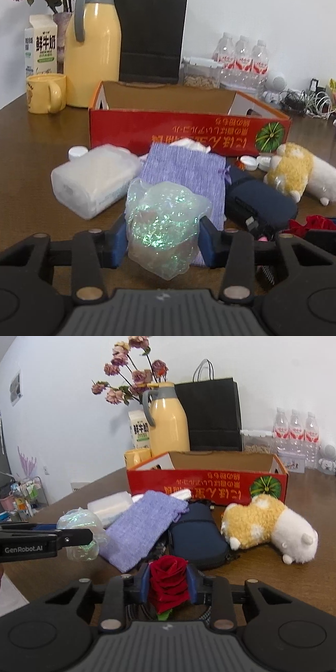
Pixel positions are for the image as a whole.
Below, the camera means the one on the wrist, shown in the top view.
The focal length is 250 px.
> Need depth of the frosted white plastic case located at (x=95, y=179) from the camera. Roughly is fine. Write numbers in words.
twenty-four centimetres
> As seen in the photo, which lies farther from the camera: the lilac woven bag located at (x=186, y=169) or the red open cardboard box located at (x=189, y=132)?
the red open cardboard box
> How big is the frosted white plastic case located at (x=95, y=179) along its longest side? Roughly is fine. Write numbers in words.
ten centimetres
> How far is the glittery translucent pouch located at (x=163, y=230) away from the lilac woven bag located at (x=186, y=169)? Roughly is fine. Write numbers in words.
fifteen centimetres
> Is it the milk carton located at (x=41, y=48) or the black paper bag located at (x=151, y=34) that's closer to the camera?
the milk carton
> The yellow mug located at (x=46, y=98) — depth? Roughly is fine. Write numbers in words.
forty-nine centimetres
